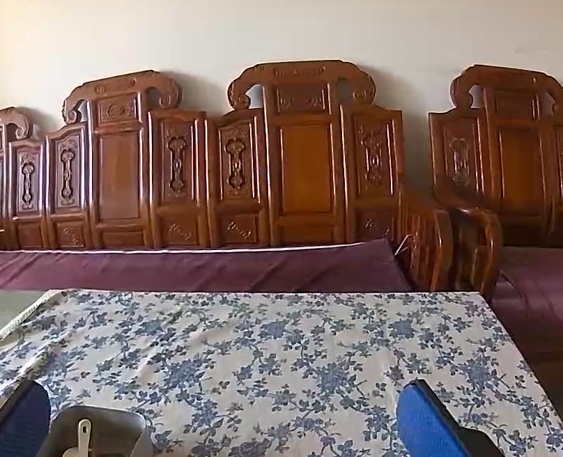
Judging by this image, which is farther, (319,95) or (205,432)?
(319,95)

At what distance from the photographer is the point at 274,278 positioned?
1.22 meters

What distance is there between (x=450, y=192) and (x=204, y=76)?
0.97m

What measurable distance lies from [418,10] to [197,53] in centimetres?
84.3

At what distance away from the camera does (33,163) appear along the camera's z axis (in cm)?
161.2

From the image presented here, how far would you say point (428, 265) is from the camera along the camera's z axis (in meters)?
1.05

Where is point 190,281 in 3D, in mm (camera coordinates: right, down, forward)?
(-262, 153, 1215)

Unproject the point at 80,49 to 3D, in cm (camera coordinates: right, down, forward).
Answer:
(-80.0, -76.5, 152.8)

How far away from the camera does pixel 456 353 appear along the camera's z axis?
0.65 meters

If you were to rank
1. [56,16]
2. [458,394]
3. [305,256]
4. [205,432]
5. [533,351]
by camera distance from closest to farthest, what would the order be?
[205,432], [458,394], [533,351], [305,256], [56,16]

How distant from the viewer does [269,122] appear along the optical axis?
1.50 metres

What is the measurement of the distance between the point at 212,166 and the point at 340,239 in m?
0.52

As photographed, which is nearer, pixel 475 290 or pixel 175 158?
pixel 475 290

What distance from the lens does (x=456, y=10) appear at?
4.479 ft

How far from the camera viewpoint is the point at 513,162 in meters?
1.40

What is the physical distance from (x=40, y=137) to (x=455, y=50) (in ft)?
5.59

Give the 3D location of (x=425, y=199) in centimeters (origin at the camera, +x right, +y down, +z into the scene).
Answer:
(41.3, -8.7, 118.2)

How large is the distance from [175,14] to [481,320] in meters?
1.45

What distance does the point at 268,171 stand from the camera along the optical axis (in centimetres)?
150.6

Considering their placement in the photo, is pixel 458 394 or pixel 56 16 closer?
pixel 458 394

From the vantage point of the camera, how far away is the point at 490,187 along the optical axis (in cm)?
141.5

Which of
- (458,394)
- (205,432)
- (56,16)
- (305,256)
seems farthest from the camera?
(56,16)

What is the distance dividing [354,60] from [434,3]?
1.314 ft
